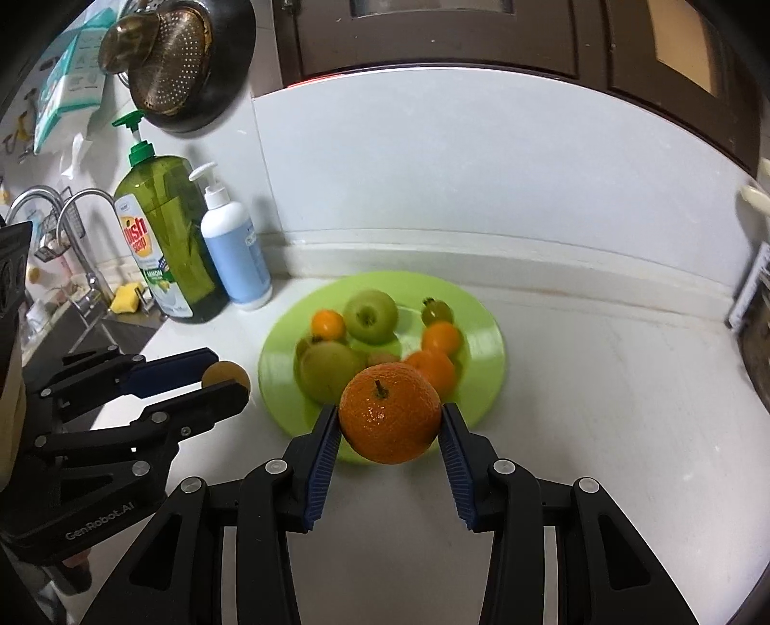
Is the blue-and-white pump bottle at column 236, row 254 closest to the right or left edge of the photo?
[a] right
[b] left
-> b
Someone facing the camera is told to glance toward the green dish soap bottle at column 163, row 241. With 12 o'clock straight ahead, should they glance nearer 3 o'clock or 9 o'clock?
[a] 3 o'clock
[b] 9 o'clock
-> a
Would a robot be mistaken if it reported that the green dish soap bottle at column 163, row 241 appears left of the small dark green fruit at column 436, row 311 in the camera image?
[a] yes
[b] no
-> b
Turn the photo upside down with a half-turn. Is the blue-and-white pump bottle at column 236, row 254 then to the left or right of the green apple?
[a] left
[b] right
-> b
